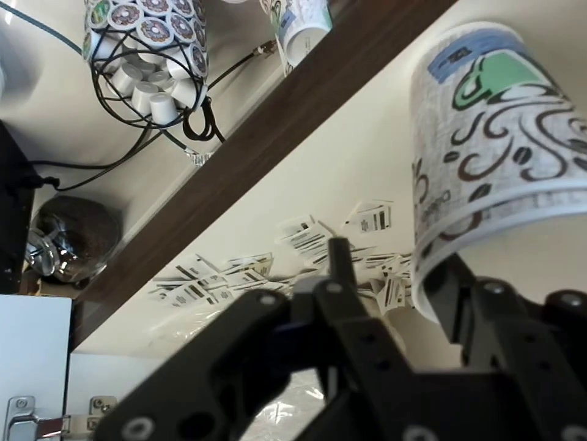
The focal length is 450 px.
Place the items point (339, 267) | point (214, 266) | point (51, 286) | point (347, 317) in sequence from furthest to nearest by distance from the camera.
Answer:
point (51, 286)
point (214, 266)
point (339, 267)
point (347, 317)

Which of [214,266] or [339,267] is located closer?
[339,267]

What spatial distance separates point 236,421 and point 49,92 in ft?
3.367

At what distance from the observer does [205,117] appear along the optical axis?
2.813 ft

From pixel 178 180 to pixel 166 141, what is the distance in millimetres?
100

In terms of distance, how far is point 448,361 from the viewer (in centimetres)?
47.2

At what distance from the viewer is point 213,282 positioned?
0.383 metres

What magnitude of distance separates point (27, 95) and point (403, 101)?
0.942 m

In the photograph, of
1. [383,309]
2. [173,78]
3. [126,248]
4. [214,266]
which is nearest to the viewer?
[214,266]

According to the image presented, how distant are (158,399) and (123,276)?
34.2 centimetres

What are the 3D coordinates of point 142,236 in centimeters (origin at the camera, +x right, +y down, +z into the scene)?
(-13.0, 1.4, 39.1)

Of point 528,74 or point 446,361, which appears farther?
point 446,361

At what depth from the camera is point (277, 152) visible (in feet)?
0.919

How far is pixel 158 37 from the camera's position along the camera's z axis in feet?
2.093

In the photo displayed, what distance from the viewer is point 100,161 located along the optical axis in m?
1.127

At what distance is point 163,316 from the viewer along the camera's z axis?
417mm

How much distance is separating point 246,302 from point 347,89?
0.164 m

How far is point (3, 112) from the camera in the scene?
96.9 centimetres

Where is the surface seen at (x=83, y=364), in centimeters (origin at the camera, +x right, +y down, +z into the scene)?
(-20.8, 14.2, 45.1)

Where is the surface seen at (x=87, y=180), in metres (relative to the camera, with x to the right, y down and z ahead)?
(-0.525, -0.102, 1.164)

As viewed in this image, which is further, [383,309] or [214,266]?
[383,309]

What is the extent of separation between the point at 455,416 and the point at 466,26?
0.191 meters

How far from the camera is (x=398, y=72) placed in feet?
0.765
